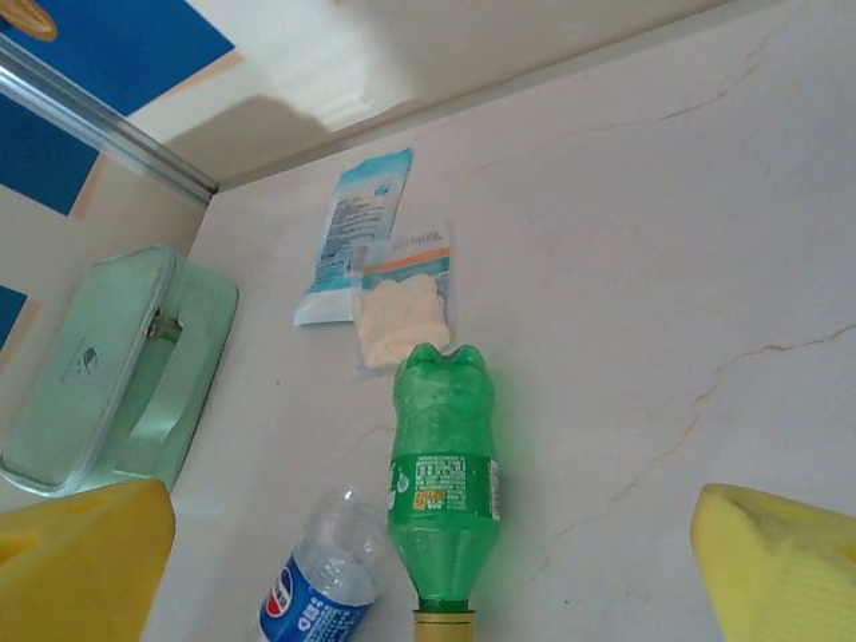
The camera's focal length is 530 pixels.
How far is the bottle near (444, 484) beyond where the jaws currently end, along the gripper axis? Reply in plain English.

Something like 132 mm.

What distance along the pointing axis separates the jaws from the smaller packet near (399, 273)? Reply in plain English.

327 mm.

Where is the smaller packet near (399, 273) left-right relative to the gripper fingers, and how far? Reply in plain English.

Roughly 26 mm left.

